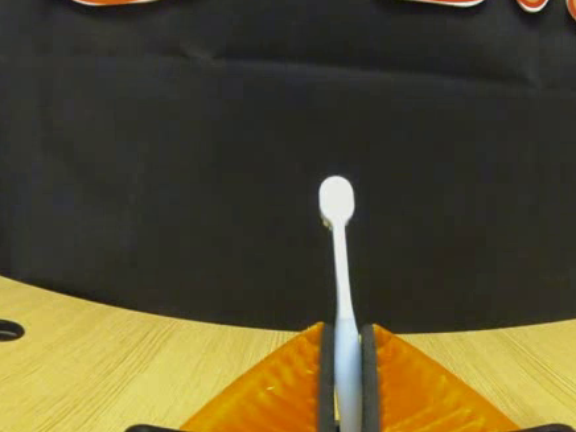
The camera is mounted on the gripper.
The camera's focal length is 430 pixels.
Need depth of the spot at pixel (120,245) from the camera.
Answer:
about 18.4 inches
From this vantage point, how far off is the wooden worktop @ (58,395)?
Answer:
about 11.7 inches
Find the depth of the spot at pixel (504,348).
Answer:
about 16.5 inches
